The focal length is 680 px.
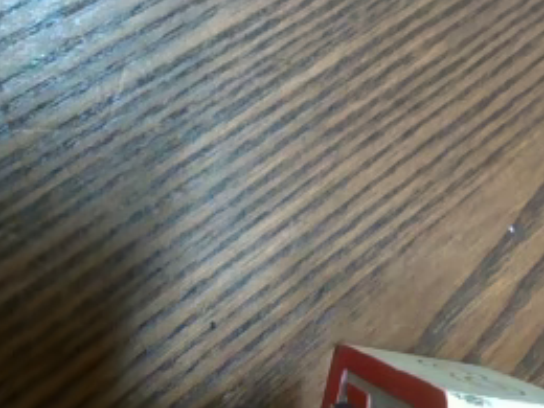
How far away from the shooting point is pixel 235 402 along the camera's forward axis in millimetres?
106

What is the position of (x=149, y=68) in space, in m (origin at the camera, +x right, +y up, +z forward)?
(-0.018, 0.020, 0.098)

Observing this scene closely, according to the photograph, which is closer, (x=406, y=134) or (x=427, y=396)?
(x=427, y=396)

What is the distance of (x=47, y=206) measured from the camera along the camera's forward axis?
0.094 meters

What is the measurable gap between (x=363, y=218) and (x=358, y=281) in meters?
0.010

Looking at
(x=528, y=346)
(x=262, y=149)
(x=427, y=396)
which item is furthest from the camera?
(x=528, y=346)

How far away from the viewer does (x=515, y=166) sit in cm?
12.5

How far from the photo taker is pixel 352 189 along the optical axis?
0.368ft

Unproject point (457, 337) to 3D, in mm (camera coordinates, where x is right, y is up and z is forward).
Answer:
(33, -24, 122)

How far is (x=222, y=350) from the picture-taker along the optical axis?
0.344 feet

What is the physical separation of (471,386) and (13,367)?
0.063 meters

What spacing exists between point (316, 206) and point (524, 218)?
44mm

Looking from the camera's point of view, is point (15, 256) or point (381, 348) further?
point (381, 348)

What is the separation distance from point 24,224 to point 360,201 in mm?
52

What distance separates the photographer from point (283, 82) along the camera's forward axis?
0.106 meters

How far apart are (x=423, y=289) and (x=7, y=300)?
68 millimetres

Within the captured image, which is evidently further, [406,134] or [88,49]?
[406,134]

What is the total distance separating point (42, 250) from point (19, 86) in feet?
0.073

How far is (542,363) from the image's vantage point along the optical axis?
13.1 centimetres

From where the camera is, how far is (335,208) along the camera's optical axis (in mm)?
111

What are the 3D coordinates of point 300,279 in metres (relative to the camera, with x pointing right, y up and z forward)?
(0.005, -0.012, 0.109)

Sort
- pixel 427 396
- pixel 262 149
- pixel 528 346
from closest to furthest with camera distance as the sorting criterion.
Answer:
pixel 427 396, pixel 262 149, pixel 528 346

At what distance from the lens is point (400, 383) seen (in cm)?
9.1
